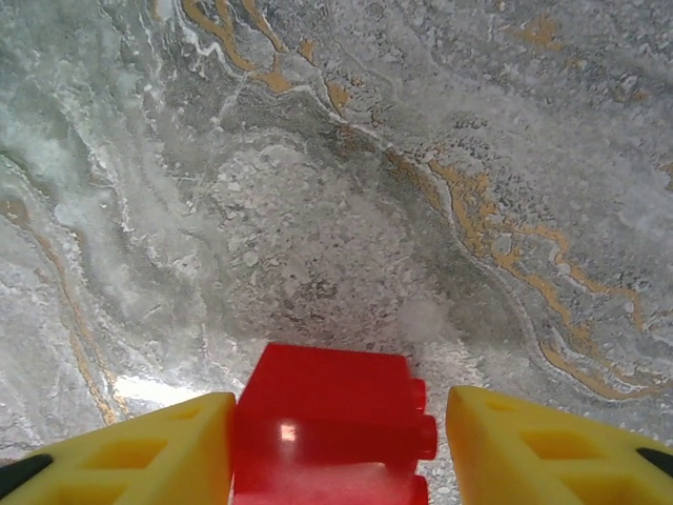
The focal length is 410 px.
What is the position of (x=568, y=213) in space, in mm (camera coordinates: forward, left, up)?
(102, -57, 10)

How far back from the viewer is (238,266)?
0.11 meters

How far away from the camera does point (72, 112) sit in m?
0.10

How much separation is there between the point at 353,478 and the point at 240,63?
0.315ft

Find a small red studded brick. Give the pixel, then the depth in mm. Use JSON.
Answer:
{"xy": [326, 421], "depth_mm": 80}

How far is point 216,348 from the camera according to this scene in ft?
0.38

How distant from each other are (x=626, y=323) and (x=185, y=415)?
0.11 m

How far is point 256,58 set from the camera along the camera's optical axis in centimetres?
9.8

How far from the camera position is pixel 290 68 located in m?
0.10

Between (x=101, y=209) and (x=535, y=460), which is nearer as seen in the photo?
(x=535, y=460)

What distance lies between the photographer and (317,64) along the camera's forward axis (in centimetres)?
9.8

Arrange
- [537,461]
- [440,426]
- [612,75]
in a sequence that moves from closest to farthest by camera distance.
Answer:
[537,461] → [612,75] → [440,426]

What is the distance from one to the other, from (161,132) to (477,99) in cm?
7.8

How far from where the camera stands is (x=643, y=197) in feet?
0.33

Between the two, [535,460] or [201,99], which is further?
[201,99]

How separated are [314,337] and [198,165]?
5.4cm

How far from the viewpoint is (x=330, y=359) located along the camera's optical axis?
0.10m

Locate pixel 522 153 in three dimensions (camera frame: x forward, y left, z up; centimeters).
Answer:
(9.9, -4.5, 2.4)
